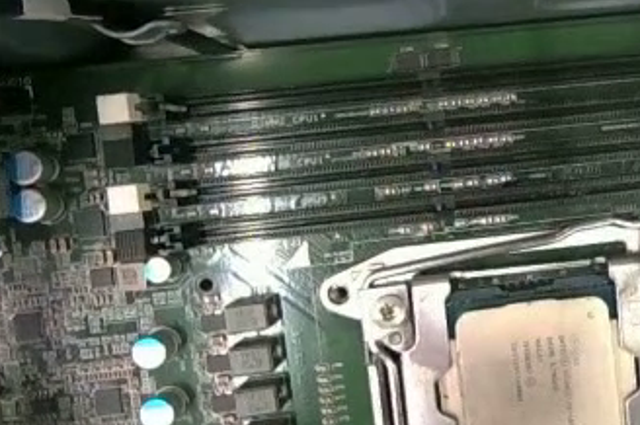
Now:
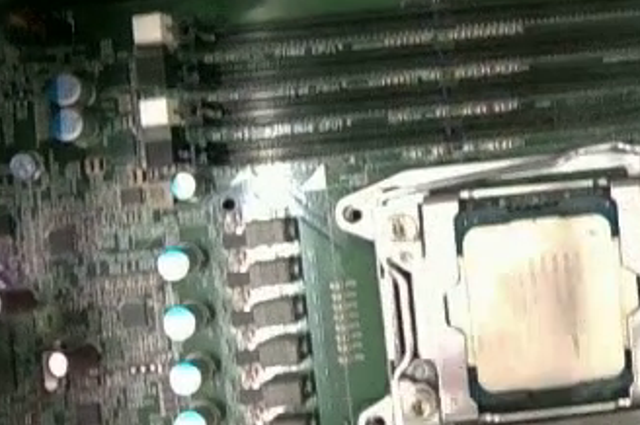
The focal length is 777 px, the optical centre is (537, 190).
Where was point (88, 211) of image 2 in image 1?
[55, 293]
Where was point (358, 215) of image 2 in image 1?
[344, 294]
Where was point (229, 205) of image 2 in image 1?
[206, 285]
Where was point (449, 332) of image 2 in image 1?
[441, 417]
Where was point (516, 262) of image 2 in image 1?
[510, 344]
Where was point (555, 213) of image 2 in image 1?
[551, 294]
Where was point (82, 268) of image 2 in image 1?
[51, 353]
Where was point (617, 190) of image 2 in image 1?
[615, 268]
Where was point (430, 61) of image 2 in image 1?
[419, 131]
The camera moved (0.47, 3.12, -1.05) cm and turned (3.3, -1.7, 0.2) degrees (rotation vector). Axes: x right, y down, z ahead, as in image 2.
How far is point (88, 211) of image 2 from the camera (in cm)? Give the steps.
Match in image 1: (55, 293)
Lens distortion: too large to triangulate
Depth ≈ 20.2 cm
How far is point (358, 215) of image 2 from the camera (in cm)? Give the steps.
Match in image 1: (344, 294)
Lens distortion: small
Without the rotation = (344, 294) rotated by (-3.3, 1.7, -0.2) degrees = (367, 340)
Parallax in y = 340 - 215 = 125 px
Pixels from centre = 340 - 190 = 150 px
Depth = (focal length · move down - pixels from centre · move ahead) / parallax = (777 · 3.12 - 150 · (-1.05)) / 125 = (2424.24 - (-157.5)) / 125 = 2581.74 / 125 = 20.7 cm
